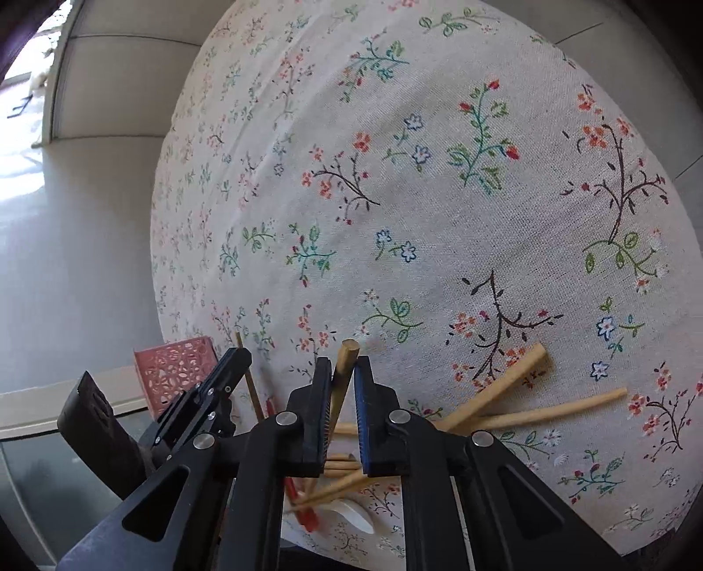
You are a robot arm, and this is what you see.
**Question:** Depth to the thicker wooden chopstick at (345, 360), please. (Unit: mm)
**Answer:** ~112 millimetres

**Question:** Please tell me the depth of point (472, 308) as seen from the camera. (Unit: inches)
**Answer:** ~4.2 inches

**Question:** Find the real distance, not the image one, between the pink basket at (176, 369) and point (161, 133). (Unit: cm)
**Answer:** ~99.0 centimetres

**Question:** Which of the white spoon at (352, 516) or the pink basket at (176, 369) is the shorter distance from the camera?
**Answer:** the white spoon

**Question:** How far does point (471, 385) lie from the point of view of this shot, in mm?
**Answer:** ~112 millimetres

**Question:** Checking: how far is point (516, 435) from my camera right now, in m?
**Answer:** ~0.098 metres

